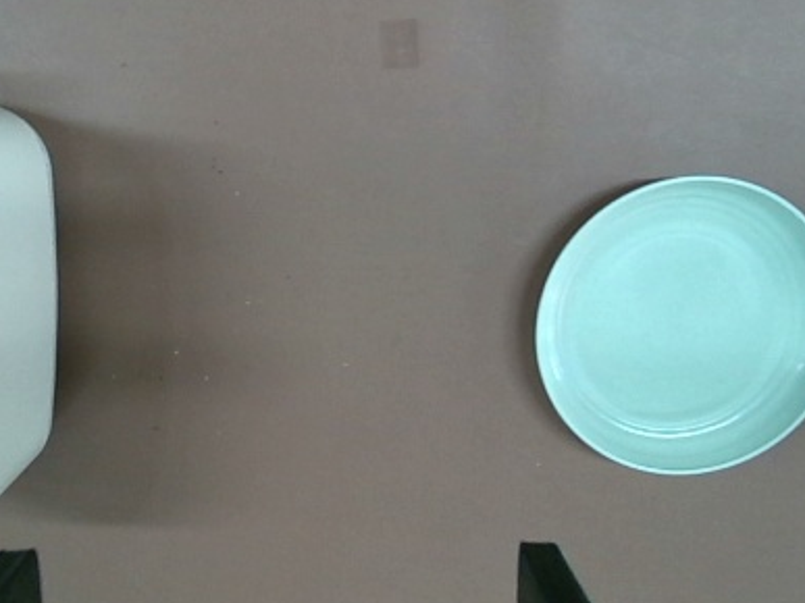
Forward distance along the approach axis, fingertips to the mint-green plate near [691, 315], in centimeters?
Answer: 36.9 cm.
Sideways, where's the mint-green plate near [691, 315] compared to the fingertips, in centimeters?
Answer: Right 24.6 cm.
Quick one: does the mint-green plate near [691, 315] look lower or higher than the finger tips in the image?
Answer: Higher.
